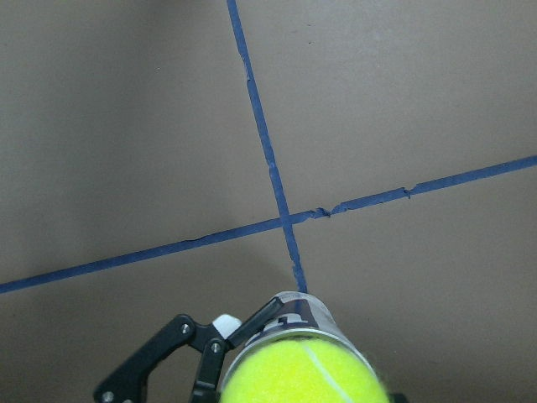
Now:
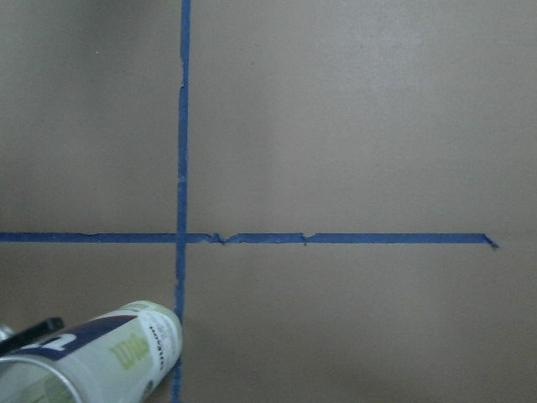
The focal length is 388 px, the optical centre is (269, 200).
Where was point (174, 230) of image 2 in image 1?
[277, 215]
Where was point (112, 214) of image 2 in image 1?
[212, 215]
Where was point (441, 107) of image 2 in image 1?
[502, 37]
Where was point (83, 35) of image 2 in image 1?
[142, 56]
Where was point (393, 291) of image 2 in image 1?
[509, 221]
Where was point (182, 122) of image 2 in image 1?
[258, 112]
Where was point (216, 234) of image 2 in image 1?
[320, 209]
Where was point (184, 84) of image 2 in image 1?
[249, 77]
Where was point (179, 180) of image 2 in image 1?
[269, 166]
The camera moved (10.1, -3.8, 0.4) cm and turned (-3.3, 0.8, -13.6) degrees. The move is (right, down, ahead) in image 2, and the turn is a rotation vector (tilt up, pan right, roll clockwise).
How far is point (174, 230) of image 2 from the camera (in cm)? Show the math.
Same point in image 1: (277, 215)
Lens distortion: small
Corrected for the turn = (277, 215) rotated by (3.3, -0.8, 13.6) degrees = (271, 194)
Disparity in x = 271 - 174 = 97 px
Pixels from centre = 271 - 269 = 2 px
Depth = (focal length · move right - pixels from centre · move ahead) / disparity = (388 · 10.1 - 2 · 0.4) / 97 = (3918.8 - 0.8) / 97 = 3918 / 97 = 40.4 cm
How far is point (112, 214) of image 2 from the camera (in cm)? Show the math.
Same point in image 1: (212, 215)
Lens distortion: small
Corrected for the turn = (212, 215) rotated by (3.3, -0.8, 13.6) degrees = (207, 178)
Disparity in x = 207 - 112 = 95 px
Pixels from centre = 207 - 269 = -62 px
Depth = (focal length · move right - pixels from centre · move ahead) / disparity = (388 · 10.1 - (-62) · 0.4) / 95 = (3918.8 - (-24.8)) / 95 = 3943.6 / 95 = 41.5 cm
